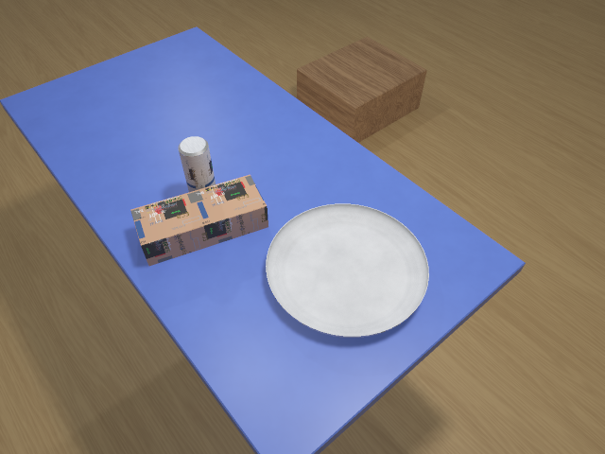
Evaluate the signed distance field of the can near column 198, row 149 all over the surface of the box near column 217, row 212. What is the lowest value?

0.7 cm

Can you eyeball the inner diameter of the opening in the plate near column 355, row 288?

27.1 cm

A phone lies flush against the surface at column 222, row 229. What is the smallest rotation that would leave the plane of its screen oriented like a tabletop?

90 deg

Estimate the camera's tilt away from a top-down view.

40 deg

